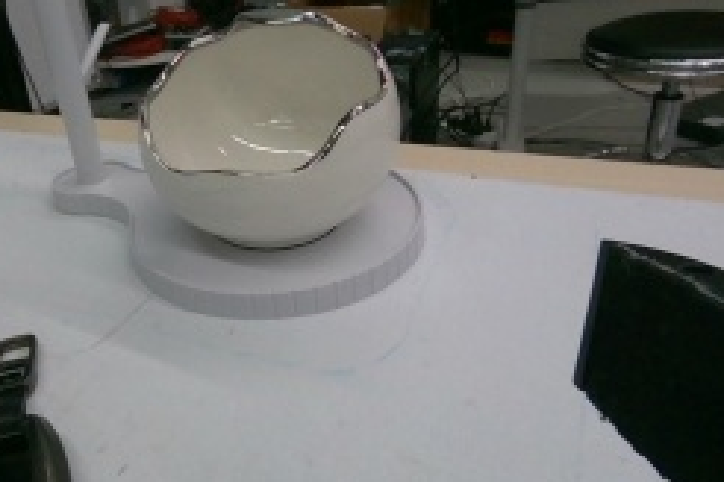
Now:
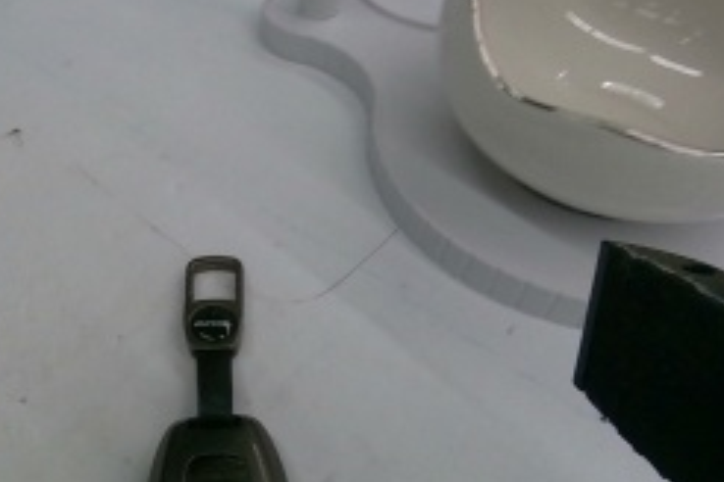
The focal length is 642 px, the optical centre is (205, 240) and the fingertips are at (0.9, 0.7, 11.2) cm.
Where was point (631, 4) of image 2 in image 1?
[266, 123]
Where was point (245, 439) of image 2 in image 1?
[28, 424]
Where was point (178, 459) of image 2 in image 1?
out of view
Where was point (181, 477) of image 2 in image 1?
out of view
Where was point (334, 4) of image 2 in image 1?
[101, 172]
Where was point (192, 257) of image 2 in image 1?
out of view
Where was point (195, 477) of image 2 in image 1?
out of view
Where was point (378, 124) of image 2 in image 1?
[132, 233]
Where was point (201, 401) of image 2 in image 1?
out of view
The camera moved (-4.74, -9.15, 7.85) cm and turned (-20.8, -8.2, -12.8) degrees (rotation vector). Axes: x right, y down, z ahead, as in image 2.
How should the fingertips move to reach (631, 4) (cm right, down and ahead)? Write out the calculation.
In image 1: (266, 123)
Lens distortion: small
Without the rotation = (266, 123) rotated by (20.8, 8.2, 12.8) degrees = (435, -122)
Parallax in x = 435 - 631 = -196 px
Pixels from centre = 435 - 205 = 230 px
Depth = (focal length * move right - pixels from centre * move ahead) / parallax = (642 * (-4.74) - 230 * 7.85) / (-196) = (-3043.08 - 1805.5) / (-196) = -4848.58 / (-196) = 24.7 cm
Right of the camera: about 16.6 cm
Down from the camera: about -9.2 cm
From the fingertips = (right, down, depth) - fingertips = (16.6, -9.2, 24.7) - (0.9, 0.7, 11.2) = (15.7, -9.9, 13.5) cm
Would the fingertips close on that exact spot? no
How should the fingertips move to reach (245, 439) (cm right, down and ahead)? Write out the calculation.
In image 1: (28, 424)
Lens distortion: small
Without the rotation = (28, 424) rotated by (20.8, 8.2, 12.8) degrees = (118, 155)
Parallax in y = 155 - 439 = -284 px
Pixels from centre = 155 - 240 = -85 px
Depth = (focal length * move down - pixels from centre * move ahead) / parallax = (642 * (-9.15) - (-85) * 7.85) / (-284) = (-5874.3 - (-667.25)) / (-284) = -5207.05 / (-284) = 18.3 cm
Right of the camera = (x - centre x) * depth / focal length = (245 - 205) * 18.3 / 642 = 1.1 cm
Down from the camera = (y - centre y) * depth / focal length = (439 - 240) * 18.3 / 642 = 5.7 cm
From the fingertips = (right, down, depth) - fingertips = (1.1, 5.7, 18.3) - (0.9, 0.7, 11.2) = (0.2, 5.0, 7.1) cm
Would the fingertips close on that exact spot? no
